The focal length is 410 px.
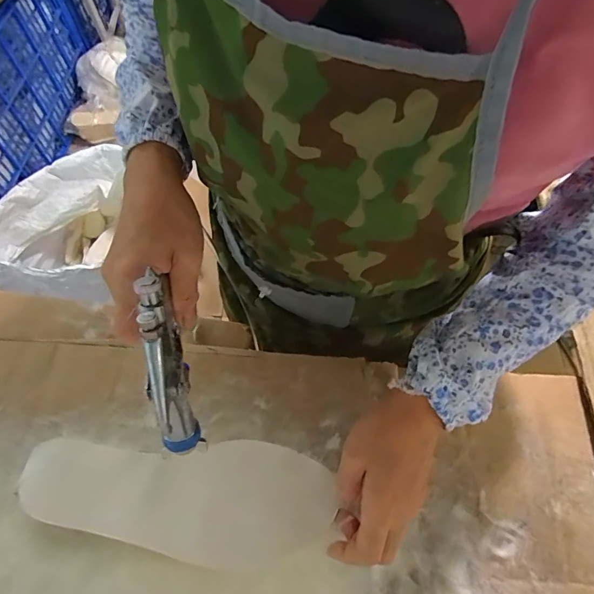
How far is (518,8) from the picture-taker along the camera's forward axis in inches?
5.69

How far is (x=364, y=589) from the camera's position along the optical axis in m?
0.33

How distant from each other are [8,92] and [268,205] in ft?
4.81

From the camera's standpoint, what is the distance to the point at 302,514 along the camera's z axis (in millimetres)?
349

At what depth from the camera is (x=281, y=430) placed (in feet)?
1.28

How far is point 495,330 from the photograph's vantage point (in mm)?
304

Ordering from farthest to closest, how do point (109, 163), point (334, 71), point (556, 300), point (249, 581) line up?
1. point (109, 163)
2. point (249, 581)
3. point (556, 300)
4. point (334, 71)

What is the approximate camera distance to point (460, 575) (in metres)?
0.37

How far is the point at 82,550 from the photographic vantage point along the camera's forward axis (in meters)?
0.33

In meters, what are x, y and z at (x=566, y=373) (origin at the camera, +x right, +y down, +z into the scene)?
(0.286, 0.081, 0.444)

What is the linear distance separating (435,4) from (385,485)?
11.06 inches

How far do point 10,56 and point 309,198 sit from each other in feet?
5.05

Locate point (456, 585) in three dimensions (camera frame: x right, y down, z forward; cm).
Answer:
(13.9, 25.2, 36.4)

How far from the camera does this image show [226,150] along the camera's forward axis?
0.24m

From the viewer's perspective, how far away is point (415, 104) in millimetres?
175

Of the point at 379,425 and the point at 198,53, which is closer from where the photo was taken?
the point at 198,53

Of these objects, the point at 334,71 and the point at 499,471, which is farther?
the point at 499,471

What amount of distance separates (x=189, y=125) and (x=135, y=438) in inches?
10.99

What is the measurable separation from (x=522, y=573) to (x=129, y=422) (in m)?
0.38

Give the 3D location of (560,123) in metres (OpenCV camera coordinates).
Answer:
(0.114, -0.075, 0.179)

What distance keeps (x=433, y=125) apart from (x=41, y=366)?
43.4cm

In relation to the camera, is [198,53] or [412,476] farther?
[412,476]

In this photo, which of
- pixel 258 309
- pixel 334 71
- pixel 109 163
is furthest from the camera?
pixel 109 163
